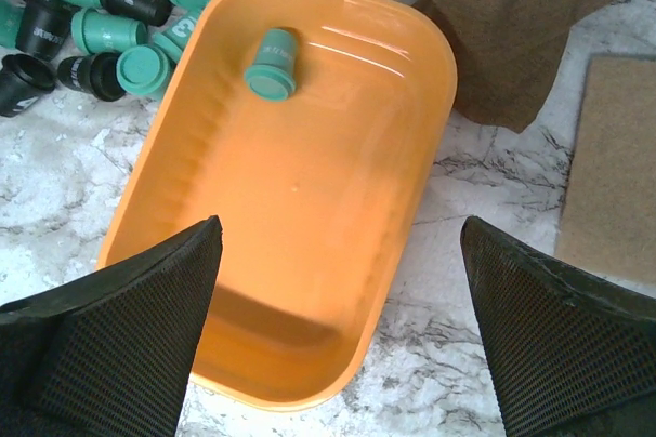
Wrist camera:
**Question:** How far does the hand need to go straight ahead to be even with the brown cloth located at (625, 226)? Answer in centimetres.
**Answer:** 7.3 centimetres

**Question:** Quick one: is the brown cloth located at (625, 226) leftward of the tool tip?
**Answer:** no

